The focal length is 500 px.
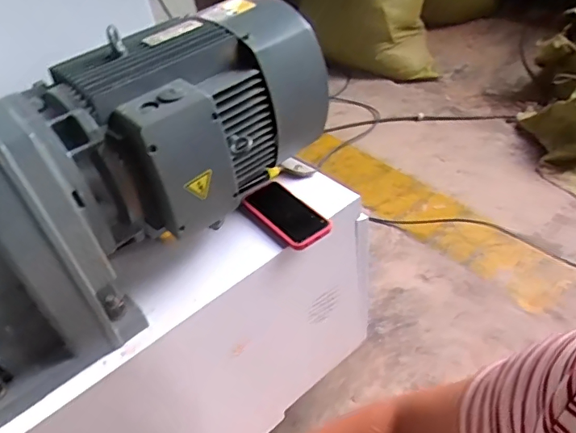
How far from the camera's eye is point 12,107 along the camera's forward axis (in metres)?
0.616

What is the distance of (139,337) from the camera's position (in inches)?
28.43

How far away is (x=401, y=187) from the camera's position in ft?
6.872

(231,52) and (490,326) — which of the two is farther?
(490,326)

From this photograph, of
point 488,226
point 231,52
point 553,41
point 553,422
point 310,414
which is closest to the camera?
point 553,422

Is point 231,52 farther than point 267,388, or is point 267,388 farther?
point 267,388

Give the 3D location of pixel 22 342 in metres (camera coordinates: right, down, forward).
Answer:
(-0.340, 0.160, 0.637)

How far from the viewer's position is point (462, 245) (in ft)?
5.755

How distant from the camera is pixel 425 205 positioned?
198.5 cm

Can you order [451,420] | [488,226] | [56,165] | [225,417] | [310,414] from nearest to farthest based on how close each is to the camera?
[451,420] → [56,165] → [225,417] → [310,414] → [488,226]

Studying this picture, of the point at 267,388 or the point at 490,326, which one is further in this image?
the point at 490,326

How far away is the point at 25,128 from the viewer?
0.583m

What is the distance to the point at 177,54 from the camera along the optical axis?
71.6cm

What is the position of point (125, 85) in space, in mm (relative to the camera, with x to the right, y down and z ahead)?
(-210, -169, 644)

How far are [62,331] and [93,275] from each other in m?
0.084

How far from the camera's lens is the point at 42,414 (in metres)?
0.649

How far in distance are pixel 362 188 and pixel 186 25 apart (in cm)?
155.6

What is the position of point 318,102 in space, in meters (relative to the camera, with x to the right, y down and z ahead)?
(0.053, -0.199, 0.871)

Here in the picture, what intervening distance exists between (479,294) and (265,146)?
102.5cm

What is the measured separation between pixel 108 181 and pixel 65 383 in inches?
10.98

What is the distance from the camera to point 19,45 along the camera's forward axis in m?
1.154

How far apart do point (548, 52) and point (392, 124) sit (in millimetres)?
777

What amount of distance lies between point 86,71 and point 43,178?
18.1cm
